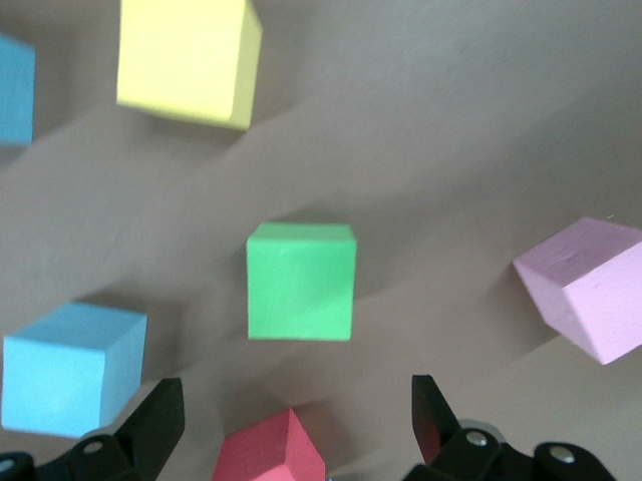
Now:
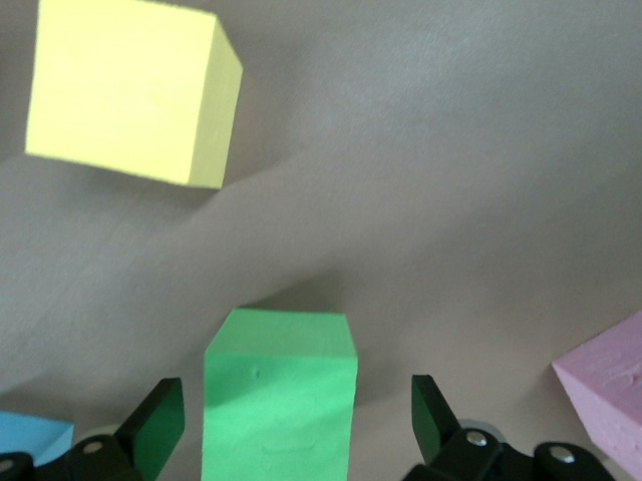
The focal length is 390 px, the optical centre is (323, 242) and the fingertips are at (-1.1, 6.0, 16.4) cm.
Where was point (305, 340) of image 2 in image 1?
[318, 234]
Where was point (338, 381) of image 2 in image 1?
[342, 258]
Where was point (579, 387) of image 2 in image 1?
[530, 273]
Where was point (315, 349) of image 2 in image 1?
[325, 237]
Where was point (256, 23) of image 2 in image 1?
out of view
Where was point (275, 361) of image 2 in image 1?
[297, 245]
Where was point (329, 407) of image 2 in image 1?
[336, 277]
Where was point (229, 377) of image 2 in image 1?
[265, 258]
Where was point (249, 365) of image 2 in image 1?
[278, 248]
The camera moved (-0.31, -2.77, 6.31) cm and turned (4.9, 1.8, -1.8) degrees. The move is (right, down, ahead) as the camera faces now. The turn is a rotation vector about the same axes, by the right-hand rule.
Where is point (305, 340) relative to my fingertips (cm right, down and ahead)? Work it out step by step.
Same point in image 1: (318, 234)
Lens distortion: small
Without the rotation = (318, 234) rotated by (-4.9, -1.8, 1.8) degrees = (305, 267)
Disparity in y = 267 - 340 = -73 px
Pixels from centre = 267 - 242 = 25 px
Depth = (focal length * move down - pixels from centre * move ahead) / disparity = (390 * (-2.77) - 25 * 6.31) / (-73) = (-1080.3 - 157.75) / (-73) = -1238.05 / (-73) = 17.0 cm
Right of the camera = (x - centre x) * depth / focal length = (305 - 323) * 17.0 / 390 = -0.8 cm
Down from the camera = (y - centre y) * depth / focal length = (340 - 242) * 17.0 / 390 = 4.3 cm
From the fingertips = (right, down, depth) - fingertips = (-0.8, 4.3, 17.0) - (-1.1, 6.0, 16.4) = (0.3, -1.7, 0.6) cm
Would the fingertips close on that exact spot? maybe
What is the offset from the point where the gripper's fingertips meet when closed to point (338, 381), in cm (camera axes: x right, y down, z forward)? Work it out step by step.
Same point in image 1: (342, 258)
Lens distortion: small
Without the rotation = (342, 258) rotated by (-4.9, -1.8, 1.8) degrees = (329, 292)
Disparity in y = 292 - 381 = -89 px
Pixels from centre = 292 - 242 = 50 px
Depth = (focal length * move down - pixels from centre * move ahead) / disparity = (390 * (-2.77) - 50 * 6.31) / (-89) = (-1080.3 - 315.5) / (-89) = -1395.8 / (-89) = 15.7 cm
Right of the camera = (x - centre x) * depth / focal length = (338 - 323) * 15.7 / 390 = 0.6 cm
Down from the camera = (y - centre y) * depth / focal length = (381 - 242) * 15.7 / 390 = 5.6 cm
From the fingertips = (right, down, depth) - fingertips = (0.6, 5.6, 15.7) - (-1.1, 6.0, 16.4) = (1.7, -0.4, -0.7) cm
Would the fingertips close on that exact spot? yes
